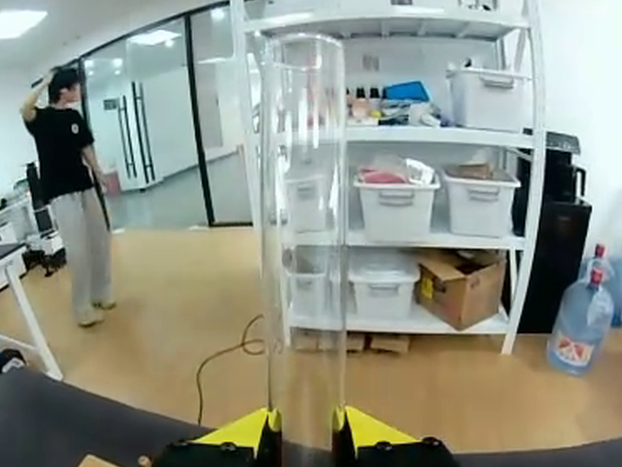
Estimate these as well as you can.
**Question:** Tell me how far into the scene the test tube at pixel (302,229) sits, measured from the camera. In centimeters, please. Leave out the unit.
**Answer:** 8.7

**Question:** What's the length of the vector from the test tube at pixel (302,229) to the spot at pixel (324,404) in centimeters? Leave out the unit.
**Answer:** 4.7

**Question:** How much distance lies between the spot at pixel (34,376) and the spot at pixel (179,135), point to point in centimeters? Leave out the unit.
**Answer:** 354.8

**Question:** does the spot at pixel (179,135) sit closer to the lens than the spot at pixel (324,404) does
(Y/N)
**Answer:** N

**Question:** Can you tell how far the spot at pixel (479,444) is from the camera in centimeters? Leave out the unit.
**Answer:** 98.8

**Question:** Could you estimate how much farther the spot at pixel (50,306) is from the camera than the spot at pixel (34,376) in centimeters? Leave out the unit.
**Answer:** 186.8

